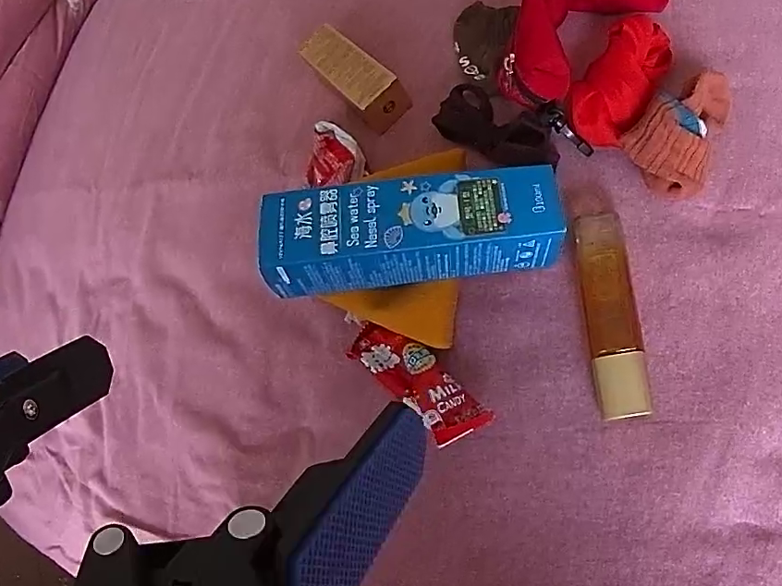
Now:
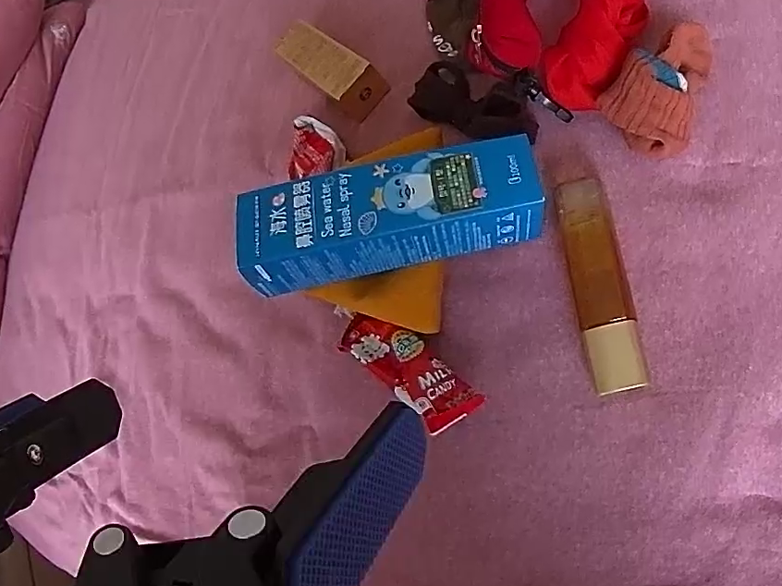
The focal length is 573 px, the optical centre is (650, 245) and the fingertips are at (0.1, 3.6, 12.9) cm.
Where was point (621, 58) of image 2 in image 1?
[646, 100]
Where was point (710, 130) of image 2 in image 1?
[723, 175]
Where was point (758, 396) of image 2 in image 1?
[753, 429]
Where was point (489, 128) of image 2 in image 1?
[514, 156]
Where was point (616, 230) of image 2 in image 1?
[628, 264]
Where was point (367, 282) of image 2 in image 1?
[383, 293]
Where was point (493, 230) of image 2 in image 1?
[512, 255]
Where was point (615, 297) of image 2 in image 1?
[625, 327]
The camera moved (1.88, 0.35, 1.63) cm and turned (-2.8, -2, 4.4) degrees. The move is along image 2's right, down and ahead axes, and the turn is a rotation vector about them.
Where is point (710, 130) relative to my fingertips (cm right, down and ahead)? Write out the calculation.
Same point in image 1: (723, 175)
Lens distortion: small
Without the rotation = (723, 175) rotated by (2.8, 2, -4.4) degrees = (737, 140)
Disparity in x = 737 − 710 = 27 px
Pixels from centre = 737 − 650 = 87 px
Depth = (focal length × move right − pixels from centre × move ahead) ÷ disparity = (573 × 1.88 − 87 × 1.63) ÷ 27 = (1077.24 − 141.81) ÷ 27 = 935.43 ÷ 27 = 34.6 cm
Right of the camera ≈ 3.7 cm
Down from the camera ≈ -7.1 cm
From the fingertips = (right, down, depth) − fingertips = (3.7, -7.1, 34.6) − (0.1, 3.6, 12.9) = (3.6, -10.7, 21.7) cm
Between the fingers? no
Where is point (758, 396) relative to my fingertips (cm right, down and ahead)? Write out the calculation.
Same point in image 1: (753, 429)
Lens distortion: too large to triangulate
Depth by eye ≈ 28.9 cm
Right of the camera ≈ 5.6 cm
Down from the camera ≈ 7.9 cm
From the fingertips = (right, down, depth) − fingertips = (5.6, 7.9, 28.9) − (0.1, 3.6, 12.9) = (5.5, 4.3, 16.0) cm
Between the fingers? no
